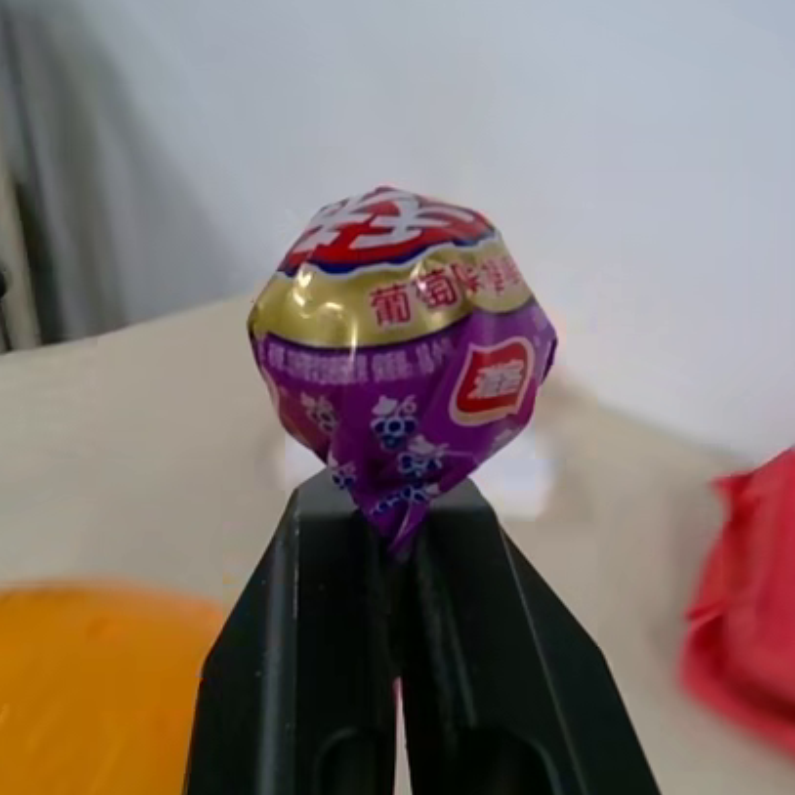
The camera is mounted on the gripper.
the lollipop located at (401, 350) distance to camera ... 7cm
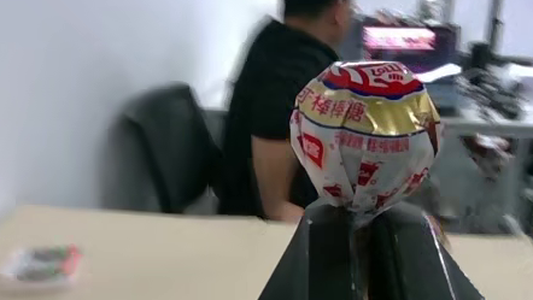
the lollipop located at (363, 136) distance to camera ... 8cm
